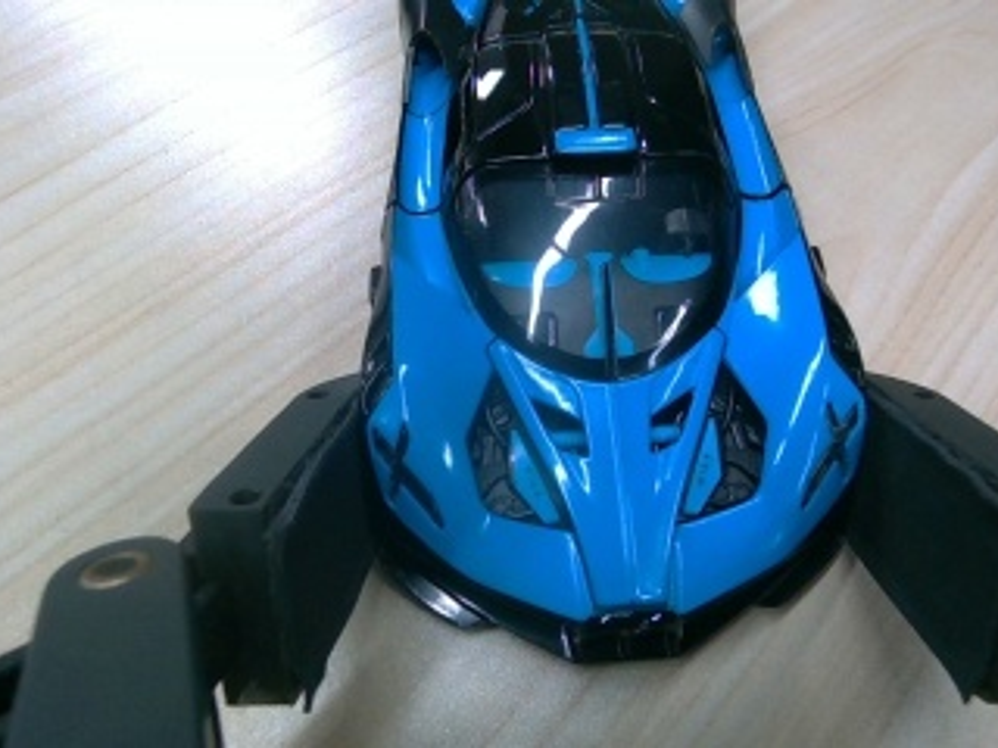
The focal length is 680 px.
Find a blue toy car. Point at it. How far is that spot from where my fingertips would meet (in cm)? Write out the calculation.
Where the fingertips would meet: at (603, 419), depth ≈ 11.4 cm
Blue toy car: at (615, 416), depth ≈ 7.9 cm
Ahead = object depth - fingertip depth = 7.9 - 11.4 = -3.5 cm
Right of the fingertips ≈ -0.1 cm
Down from the fingertips ≈ -0.3 cm
Straight-line distance = sqrt(ahead^2 + right^2 + down^2) = sqrt((-3.5)^2 + (-0.1)^2 + (-0.3)^2) = 3.5 cm
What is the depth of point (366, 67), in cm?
15.9
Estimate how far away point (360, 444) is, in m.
0.08
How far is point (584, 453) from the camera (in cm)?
7.8
